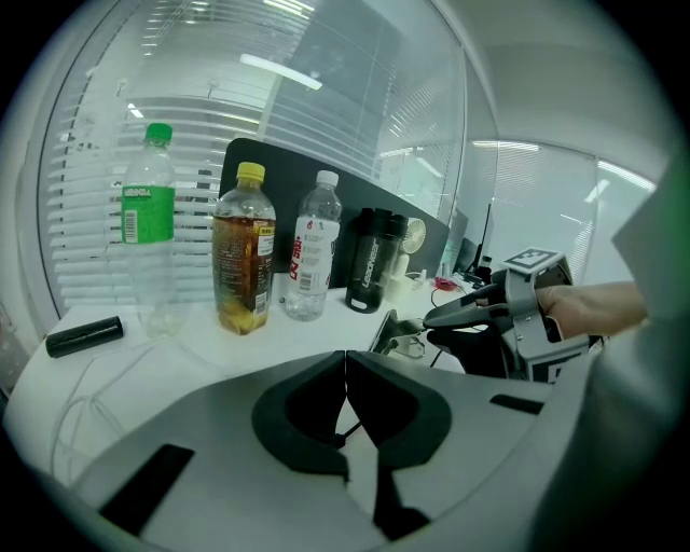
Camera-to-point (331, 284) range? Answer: 339 mm.
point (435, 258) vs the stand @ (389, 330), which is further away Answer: Point (435, 258).
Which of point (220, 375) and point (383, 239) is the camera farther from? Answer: Point (383, 239).
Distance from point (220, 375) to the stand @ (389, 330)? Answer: 243 mm.
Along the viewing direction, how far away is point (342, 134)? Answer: 289 mm.
